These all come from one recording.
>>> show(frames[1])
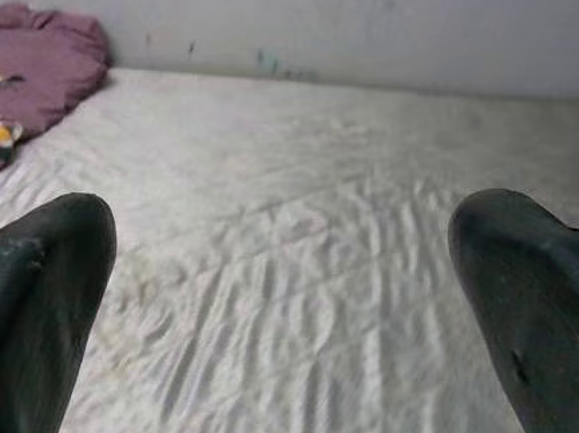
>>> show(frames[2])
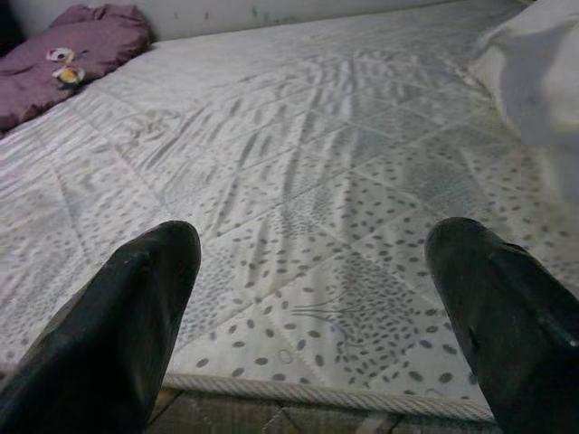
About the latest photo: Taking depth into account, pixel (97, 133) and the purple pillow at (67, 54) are 755 mm apart.
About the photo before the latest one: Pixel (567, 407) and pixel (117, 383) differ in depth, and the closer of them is pixel (567, 407).
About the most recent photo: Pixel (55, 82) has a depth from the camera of 982 mm.
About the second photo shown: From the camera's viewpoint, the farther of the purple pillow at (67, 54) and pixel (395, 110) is the purple pillow at (67, 54).
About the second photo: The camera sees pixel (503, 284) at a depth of 67 mm.
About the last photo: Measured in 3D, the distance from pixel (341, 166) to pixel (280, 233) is 138 mm.
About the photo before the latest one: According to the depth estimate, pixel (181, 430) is 521 mm from the camera.
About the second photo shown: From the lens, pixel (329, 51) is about 902 mm away.
